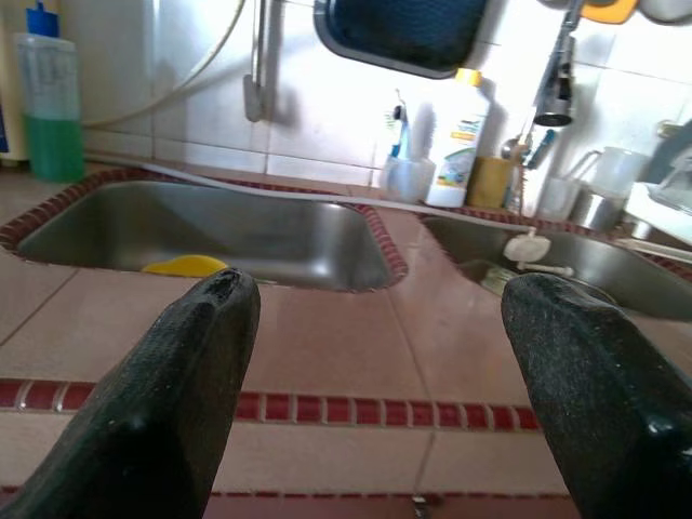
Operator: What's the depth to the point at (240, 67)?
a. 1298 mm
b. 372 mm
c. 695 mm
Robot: c
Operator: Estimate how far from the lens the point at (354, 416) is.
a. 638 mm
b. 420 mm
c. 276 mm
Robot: c
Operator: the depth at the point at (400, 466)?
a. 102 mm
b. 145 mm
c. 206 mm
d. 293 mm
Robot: d
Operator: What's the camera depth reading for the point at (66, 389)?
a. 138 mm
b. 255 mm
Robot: b
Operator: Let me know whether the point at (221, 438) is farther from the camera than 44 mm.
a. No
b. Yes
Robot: b
